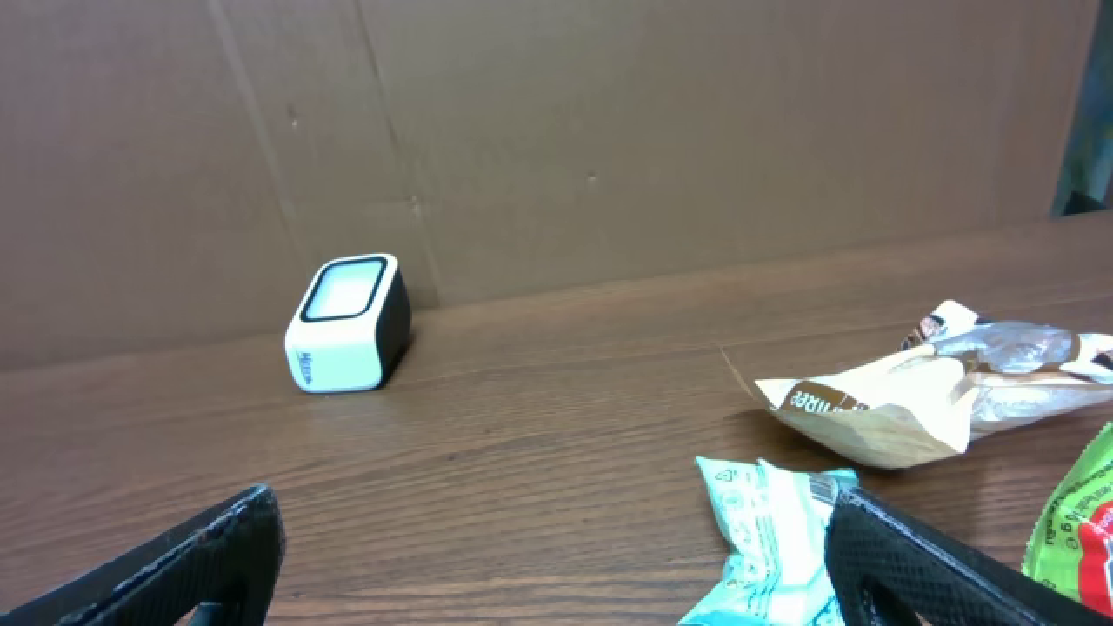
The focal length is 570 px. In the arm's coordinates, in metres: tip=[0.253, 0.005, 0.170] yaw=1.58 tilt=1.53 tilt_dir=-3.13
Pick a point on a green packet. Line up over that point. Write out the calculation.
Green packet: pixel (1068, 555)
Going straight down, the gripper lands: below the picture
Gap right in the picture ≈ 0.170 m
Gap up in the picture ≈ 0.075 m
Picture right, in the arm's axes = (cos(yaw), sin(yaw)) = (cos(1.58), sin(1.58)) = (-0.009, 1.000)
Picture up, in the arm's axes = (-sin(yaw), cos(yaw)) = (-1.000, -0.009)
Move = gap right · picture right + gap up · picture up = 0.170 · (-0.009, 1.000) + 0.075 · (-1.000, -0.009) = (-0.077, 0.169) m
Goal = tip + move = (0.253, 0.005) + (-0.077, 0.169) = (0.176, 0.174) m
Length of the move = √((-0.077)² + 0.169²) = 0.186 m
Lined up already (within 0.02 m)? 0.186 ≥ 0.02, so no
